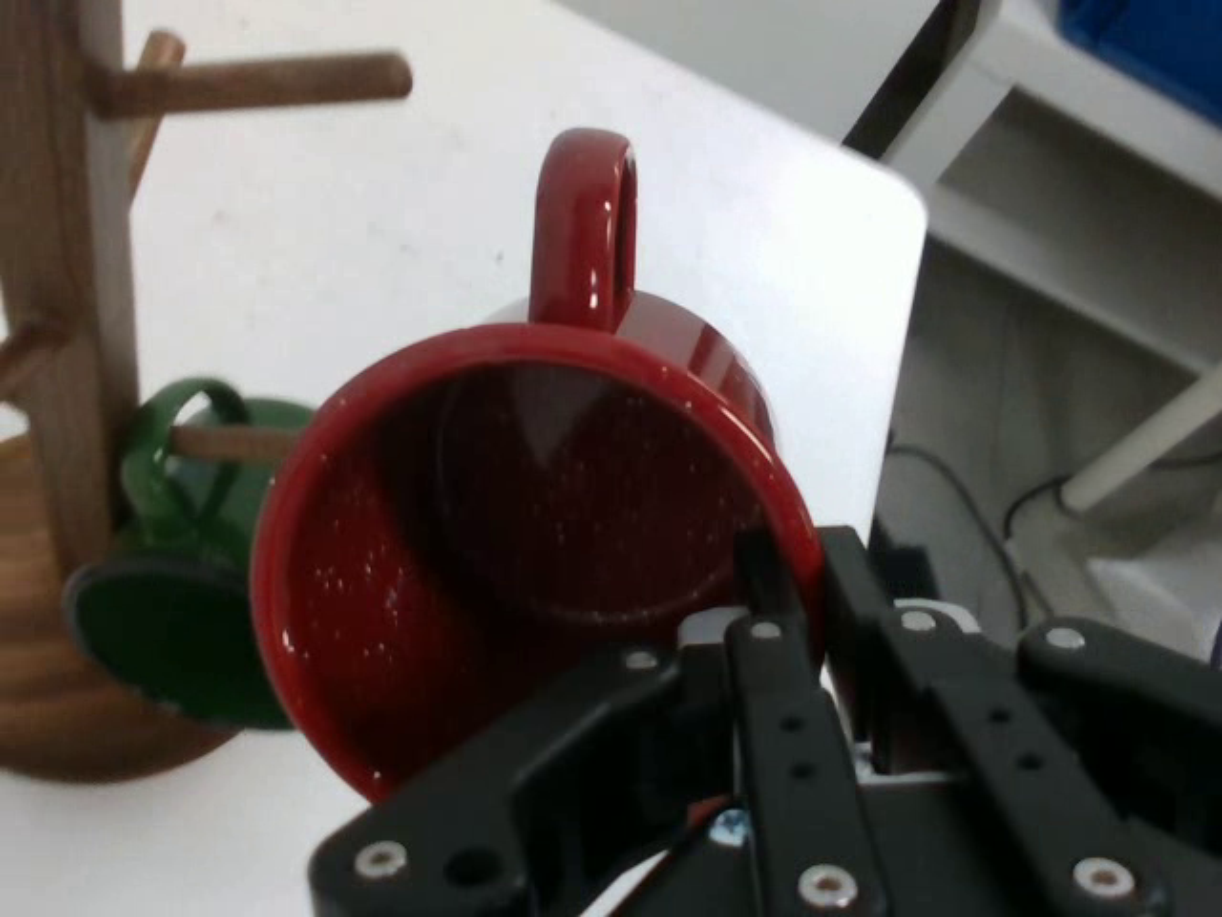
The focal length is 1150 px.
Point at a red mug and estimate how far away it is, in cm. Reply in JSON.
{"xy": [520, 495], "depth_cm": 24.8}
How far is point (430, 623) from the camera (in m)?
0.236
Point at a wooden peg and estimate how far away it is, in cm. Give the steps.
Position in the image: (346, 77)
Edges: (92, 96), (410, 74)
Size in the image = sqrt((410 - 92)^2 + (96 - 74)^2) = 319 px
True size ≈ 6.3 cm
Depth = focal length * true size / size in the image = 1150 * 6.3 / 319 = 22.7 cm
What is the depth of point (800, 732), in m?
0.121
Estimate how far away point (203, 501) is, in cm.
34.0
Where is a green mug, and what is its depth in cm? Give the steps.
Position in the image: (159, 612)
Edges: (173, 709), (198, 378)
Size in the image = sqrt((198 - 173)^2 + (709 - 378)^2) = 332 px
True size ≈ 10.8 cm
Depth = focal length * true size / size in the image = 1150 * 10.8 / 332 = 37.4 cm
